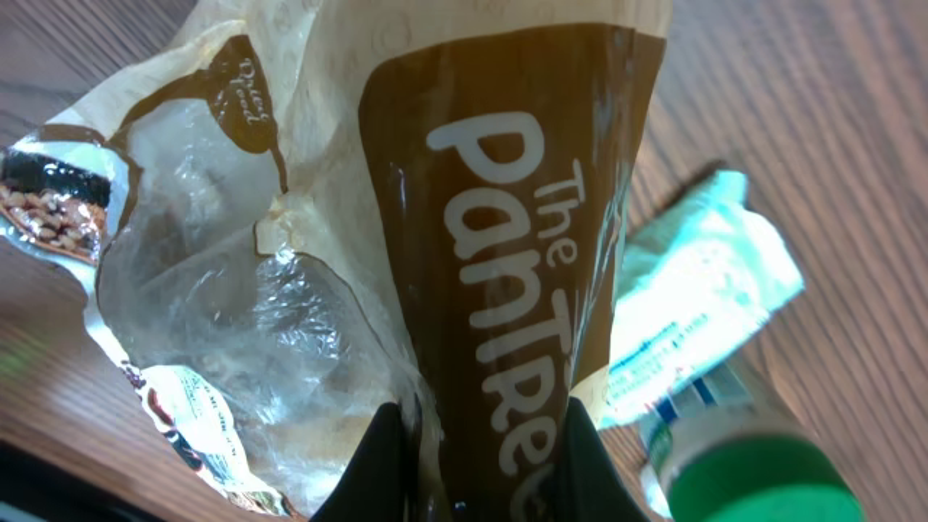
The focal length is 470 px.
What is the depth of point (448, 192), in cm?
6.1
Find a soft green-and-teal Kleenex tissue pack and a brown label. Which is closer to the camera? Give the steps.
Soft green-and-teal Kleenex tissue pack: pixel (711, 276), depth ≈ 18.9 cm
Brown label: pixel (500, 137), depth ≈ 5.9 cm
Depths: 5.9 < 18.9
Closer: brown label
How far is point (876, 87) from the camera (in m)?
0.178
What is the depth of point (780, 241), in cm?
21.1
